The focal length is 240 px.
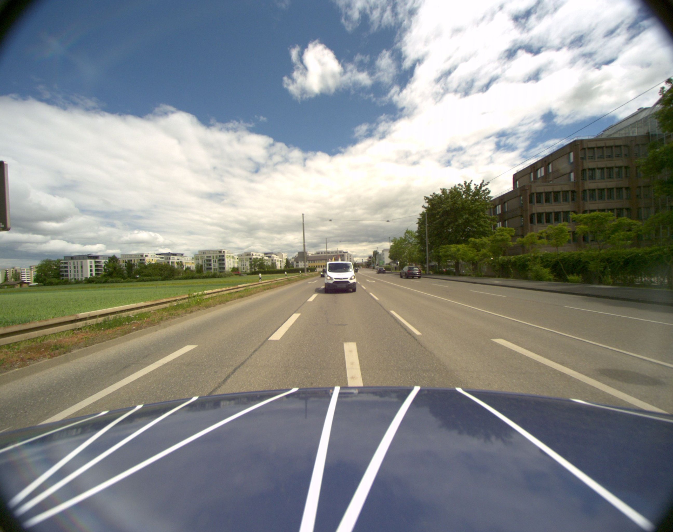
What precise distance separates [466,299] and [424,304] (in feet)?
9.40

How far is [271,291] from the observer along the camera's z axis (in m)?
16.2

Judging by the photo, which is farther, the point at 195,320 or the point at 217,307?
the point at 217,307

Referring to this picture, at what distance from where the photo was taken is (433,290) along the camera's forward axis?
15.7 m

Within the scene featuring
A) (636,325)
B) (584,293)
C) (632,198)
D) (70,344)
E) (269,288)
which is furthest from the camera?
(632,198)

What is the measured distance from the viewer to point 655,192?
11.7 metres

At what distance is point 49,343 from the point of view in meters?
4.45

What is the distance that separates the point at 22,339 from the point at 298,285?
60.8 ft

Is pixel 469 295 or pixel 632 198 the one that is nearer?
pixel 469 295

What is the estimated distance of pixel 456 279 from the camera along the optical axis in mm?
24738

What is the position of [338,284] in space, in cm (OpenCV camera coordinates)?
(5, 101, 1488)

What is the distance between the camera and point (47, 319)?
43.1ft

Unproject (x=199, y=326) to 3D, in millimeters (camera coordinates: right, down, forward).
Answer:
(-4174, 1743, 7135)

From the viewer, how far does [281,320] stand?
7.72m

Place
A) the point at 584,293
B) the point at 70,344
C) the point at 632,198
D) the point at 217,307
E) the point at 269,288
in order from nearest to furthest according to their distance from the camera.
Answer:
the point at 70,344, the point at 217,307, the point at 584,293, the point at 269,288, the point at 632,198

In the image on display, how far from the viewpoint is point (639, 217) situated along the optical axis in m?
34.3

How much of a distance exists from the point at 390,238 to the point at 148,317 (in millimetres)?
66802

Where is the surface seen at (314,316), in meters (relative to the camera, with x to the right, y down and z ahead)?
(-0.81, 1.67, 8.31)

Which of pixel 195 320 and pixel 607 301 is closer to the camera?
pixel 195 320

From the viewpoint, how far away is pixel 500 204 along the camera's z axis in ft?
135

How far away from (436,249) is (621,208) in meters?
26.5

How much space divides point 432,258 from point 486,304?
3063cm

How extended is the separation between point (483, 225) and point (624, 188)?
19656 mm
